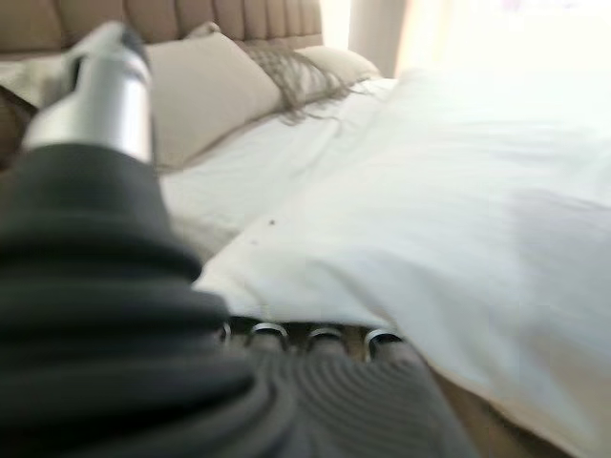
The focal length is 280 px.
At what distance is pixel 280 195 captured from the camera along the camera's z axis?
48.7 cm

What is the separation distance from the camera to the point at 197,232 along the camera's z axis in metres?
0.53

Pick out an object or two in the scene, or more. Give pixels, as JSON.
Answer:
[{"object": "padded headboard", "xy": [191, 18]}]

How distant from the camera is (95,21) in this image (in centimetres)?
69.0

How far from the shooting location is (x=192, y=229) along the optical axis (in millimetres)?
536

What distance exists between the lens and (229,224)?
0.48m
